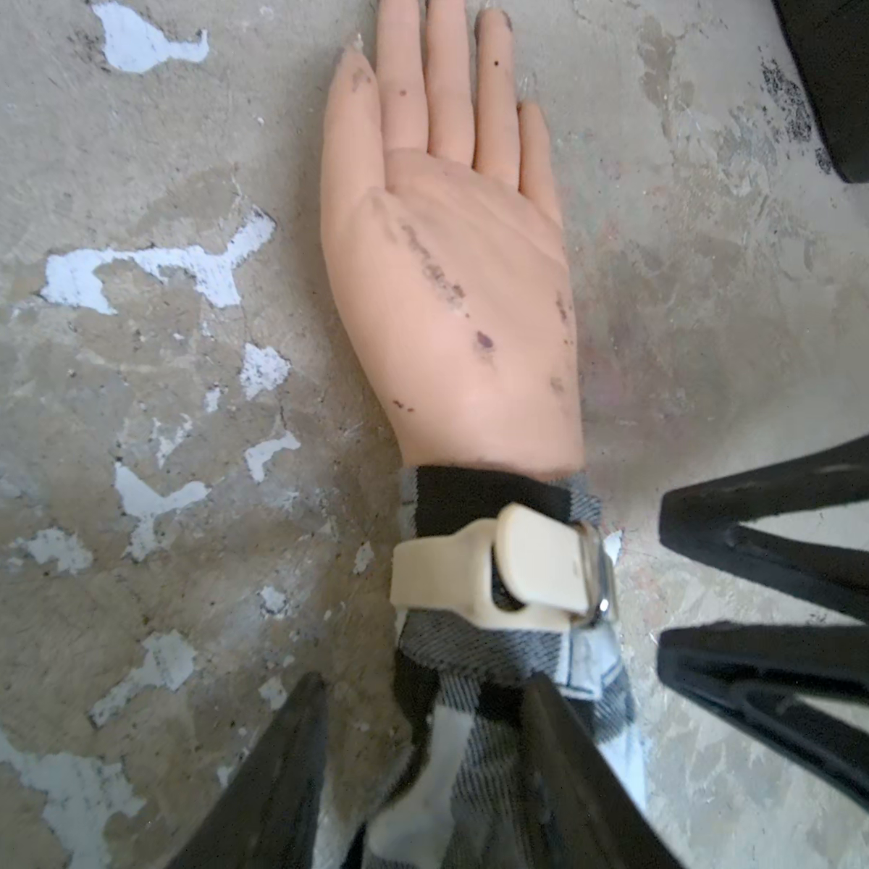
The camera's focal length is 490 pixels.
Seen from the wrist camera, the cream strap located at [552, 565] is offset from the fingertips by 1 in right.
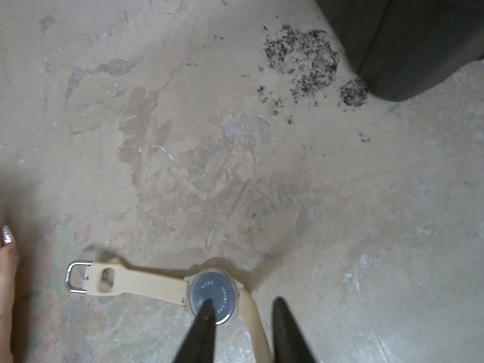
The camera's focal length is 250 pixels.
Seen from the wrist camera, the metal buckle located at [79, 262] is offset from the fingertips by 4 in left.
